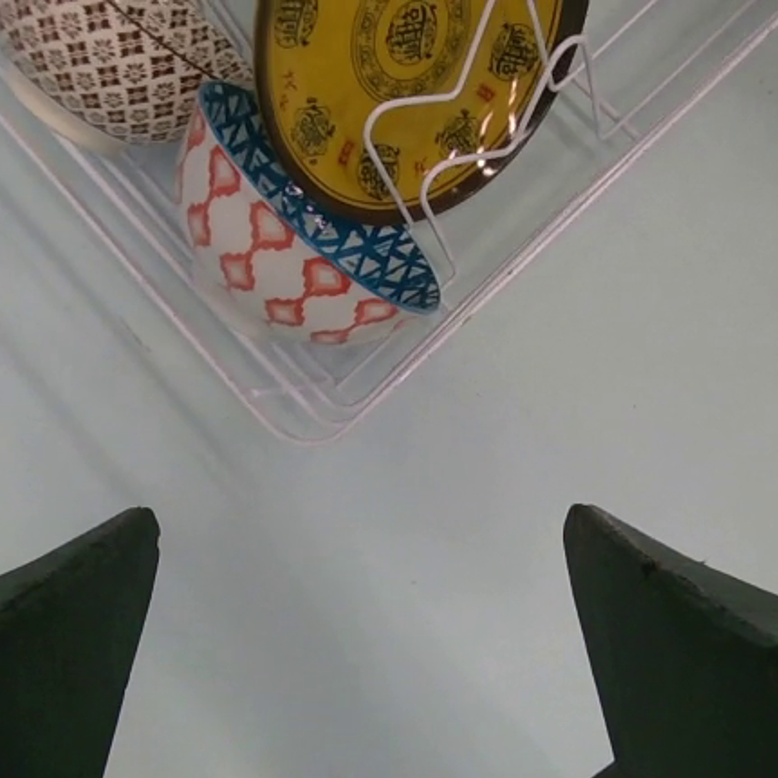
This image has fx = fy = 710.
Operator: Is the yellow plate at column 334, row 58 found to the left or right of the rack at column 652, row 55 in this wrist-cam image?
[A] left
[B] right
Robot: A
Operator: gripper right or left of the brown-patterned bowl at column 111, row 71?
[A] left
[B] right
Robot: B
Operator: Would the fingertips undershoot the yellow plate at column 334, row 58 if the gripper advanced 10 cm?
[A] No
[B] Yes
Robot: B
